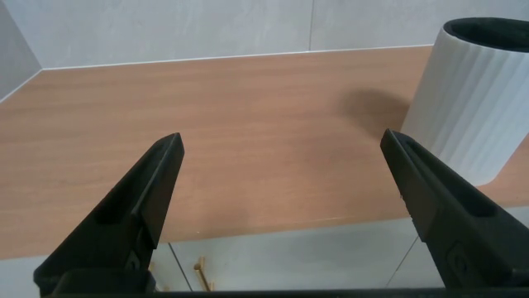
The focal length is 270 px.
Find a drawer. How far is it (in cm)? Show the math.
Location: (344, 257)
Edge pixels: (185, 274), (406, 251)
Span in the image = √((406 - 185)² + (274 - 251)²) = 222 px
Actual span ≈ 38.4 cm
Distance from the camera = focal length × actual span / span in the image = 270 × 38.4 / 222 = 46.7 cm
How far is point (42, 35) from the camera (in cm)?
69.9
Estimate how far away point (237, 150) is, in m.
0.48
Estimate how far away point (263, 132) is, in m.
0.51
